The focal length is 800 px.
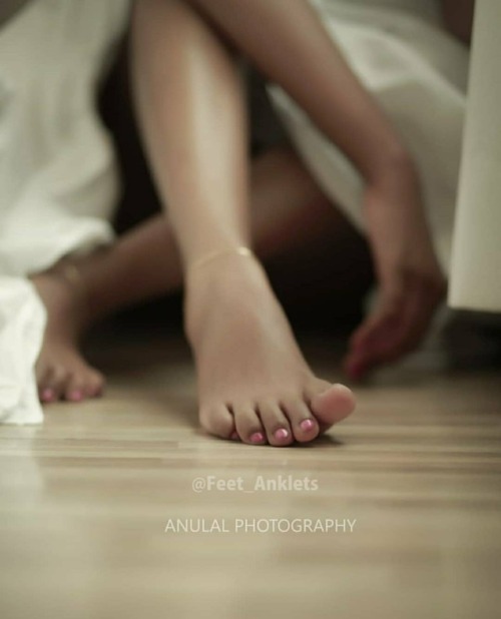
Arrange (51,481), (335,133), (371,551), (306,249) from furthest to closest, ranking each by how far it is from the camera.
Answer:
(306,249) → (335,133) → (51,481) → (371,551)

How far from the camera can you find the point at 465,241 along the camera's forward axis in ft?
1.88

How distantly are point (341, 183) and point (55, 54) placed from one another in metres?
0.36

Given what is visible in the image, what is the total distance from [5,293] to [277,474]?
0.32 meters

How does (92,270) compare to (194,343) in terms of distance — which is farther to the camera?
(92,270)

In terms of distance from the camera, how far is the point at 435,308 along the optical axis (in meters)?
0.80

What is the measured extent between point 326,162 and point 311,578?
0.56 metres

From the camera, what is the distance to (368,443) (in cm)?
55

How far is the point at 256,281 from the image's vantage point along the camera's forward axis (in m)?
0.66

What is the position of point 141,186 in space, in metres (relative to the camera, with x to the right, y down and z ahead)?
(-0.15, -0.17, 1.10)

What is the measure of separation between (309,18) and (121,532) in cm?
55

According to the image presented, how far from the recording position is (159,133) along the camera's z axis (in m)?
0.75

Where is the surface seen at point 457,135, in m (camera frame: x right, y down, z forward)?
(0.20, -0.17, 0.78)

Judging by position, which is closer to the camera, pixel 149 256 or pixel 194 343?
pixel 194 343

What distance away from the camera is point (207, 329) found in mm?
652

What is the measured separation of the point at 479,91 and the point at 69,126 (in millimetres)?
485

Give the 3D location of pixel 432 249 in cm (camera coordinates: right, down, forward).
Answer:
(18, -6, 77)

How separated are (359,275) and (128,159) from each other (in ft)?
1.17

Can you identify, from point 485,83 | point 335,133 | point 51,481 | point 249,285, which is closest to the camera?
point 51,481

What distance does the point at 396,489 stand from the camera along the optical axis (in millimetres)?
451

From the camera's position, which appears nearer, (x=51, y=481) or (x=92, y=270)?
(x=51, y=481)

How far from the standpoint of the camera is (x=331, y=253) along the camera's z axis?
1.03 metres

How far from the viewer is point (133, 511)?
413mm
